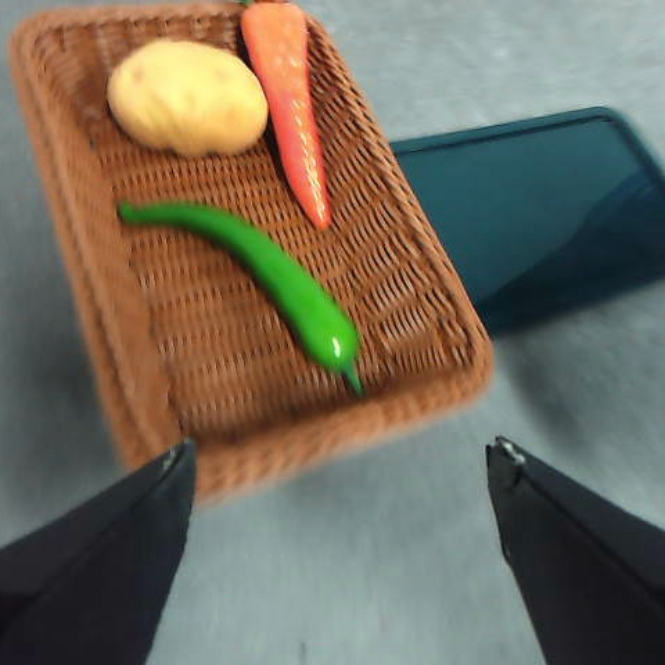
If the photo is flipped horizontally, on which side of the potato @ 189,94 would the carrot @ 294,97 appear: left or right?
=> left
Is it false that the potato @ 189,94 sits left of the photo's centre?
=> no
